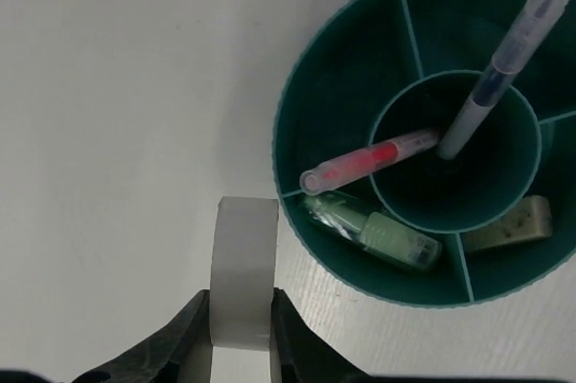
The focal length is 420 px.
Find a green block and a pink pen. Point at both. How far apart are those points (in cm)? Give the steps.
Green block: pixel (378, 235), depth: about 22.9 cm
Pink pen: pixel (367, 164), depth: about 15.0 cm
Offset in the image plane: about 3.5 cm
Depth offset = 22.9 - 15.0 = 7.9 cm
Distance = sqrt(offset in the image plane^2 + depth offset^2) = sqrt(3.5^2 + 7.9^2) = 8.6 cm
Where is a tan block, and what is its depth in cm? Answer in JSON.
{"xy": [509, 226], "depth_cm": 21.1}
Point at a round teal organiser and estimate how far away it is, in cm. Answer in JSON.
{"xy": [410, 297], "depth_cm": 20.9}
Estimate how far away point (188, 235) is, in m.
0.32
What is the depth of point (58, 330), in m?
0.38
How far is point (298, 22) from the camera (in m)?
0.27
